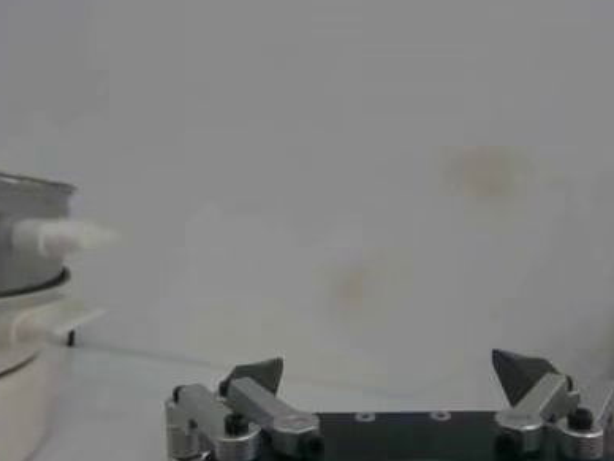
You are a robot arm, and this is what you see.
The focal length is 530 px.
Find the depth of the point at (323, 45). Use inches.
26.8
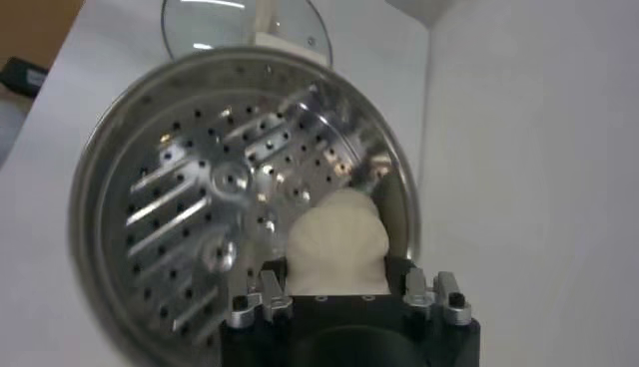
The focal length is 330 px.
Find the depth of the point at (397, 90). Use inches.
25.3
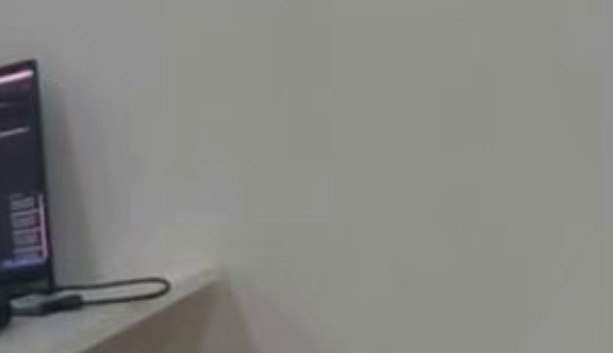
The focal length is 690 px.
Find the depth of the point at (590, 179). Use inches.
27.0
